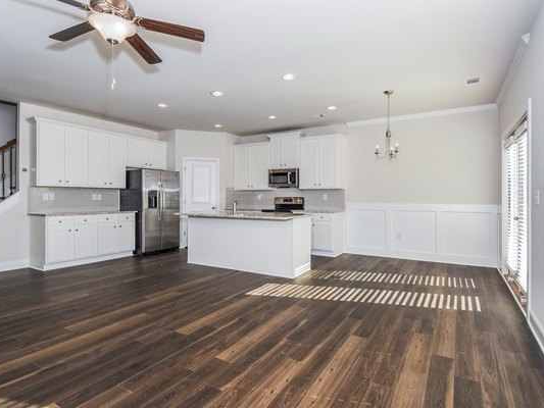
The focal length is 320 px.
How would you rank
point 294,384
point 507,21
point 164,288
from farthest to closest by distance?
point 164,288, point 507,21, point 294,384

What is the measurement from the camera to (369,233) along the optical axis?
20.4 ft

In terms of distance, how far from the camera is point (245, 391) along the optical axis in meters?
1.93

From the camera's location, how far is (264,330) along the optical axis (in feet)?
9.10

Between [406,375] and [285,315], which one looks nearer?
[406,375]

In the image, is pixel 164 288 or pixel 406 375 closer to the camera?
pixel 406 375

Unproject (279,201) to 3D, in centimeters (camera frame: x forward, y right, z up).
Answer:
(721, 17, 6)

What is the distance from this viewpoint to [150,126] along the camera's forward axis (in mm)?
6967

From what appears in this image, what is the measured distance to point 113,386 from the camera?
2.00m

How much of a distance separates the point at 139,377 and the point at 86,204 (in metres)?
4.94

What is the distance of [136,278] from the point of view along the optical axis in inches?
180

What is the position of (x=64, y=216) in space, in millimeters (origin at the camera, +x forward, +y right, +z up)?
(5253, -3354, -207)

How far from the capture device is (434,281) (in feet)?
14.2

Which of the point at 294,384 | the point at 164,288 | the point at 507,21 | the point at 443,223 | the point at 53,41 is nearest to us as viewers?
the point at 294,384

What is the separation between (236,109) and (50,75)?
2.61m

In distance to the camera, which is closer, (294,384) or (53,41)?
(294,384)

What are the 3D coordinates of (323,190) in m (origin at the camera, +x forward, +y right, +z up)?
(6.73, 1.09, 0.29)

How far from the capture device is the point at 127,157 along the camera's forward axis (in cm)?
642

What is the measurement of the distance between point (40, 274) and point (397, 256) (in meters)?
5.90

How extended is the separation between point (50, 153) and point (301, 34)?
15.1 feet

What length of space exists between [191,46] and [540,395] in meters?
3.91

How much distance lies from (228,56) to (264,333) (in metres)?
2.84

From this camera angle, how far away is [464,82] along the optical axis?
4.06m
